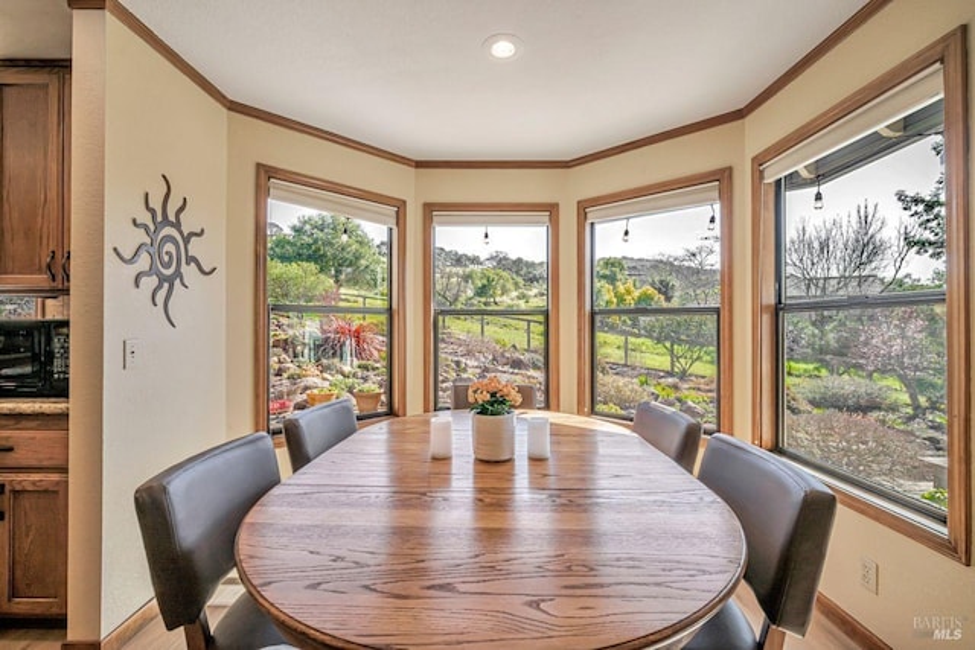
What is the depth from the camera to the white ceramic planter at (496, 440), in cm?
159.1
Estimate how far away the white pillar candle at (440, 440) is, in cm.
165.7
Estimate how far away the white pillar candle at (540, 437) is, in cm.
163.2
